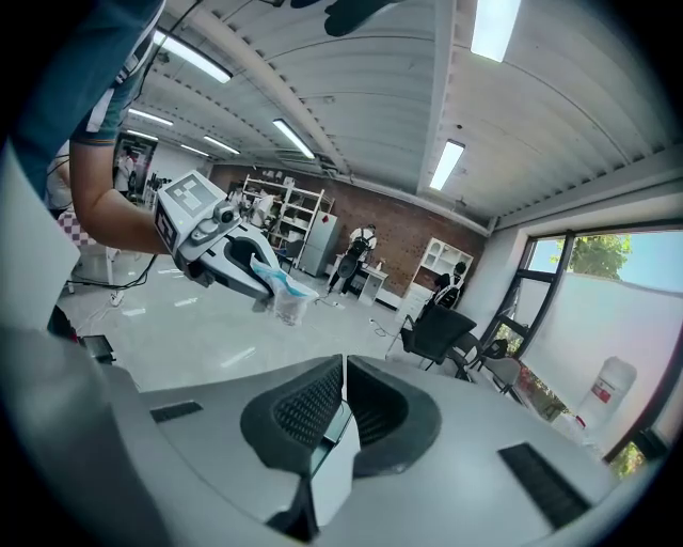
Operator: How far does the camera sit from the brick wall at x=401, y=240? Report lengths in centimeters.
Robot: 394.3cm
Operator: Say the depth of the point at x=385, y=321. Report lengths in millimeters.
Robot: 3205mm
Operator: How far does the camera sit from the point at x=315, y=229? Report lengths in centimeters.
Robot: 394.3cm
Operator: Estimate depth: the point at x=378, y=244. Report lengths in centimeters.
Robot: 412.8cm
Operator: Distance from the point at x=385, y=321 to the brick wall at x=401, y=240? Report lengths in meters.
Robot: 2.052m
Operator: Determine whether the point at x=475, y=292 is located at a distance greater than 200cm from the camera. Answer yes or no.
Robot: yes
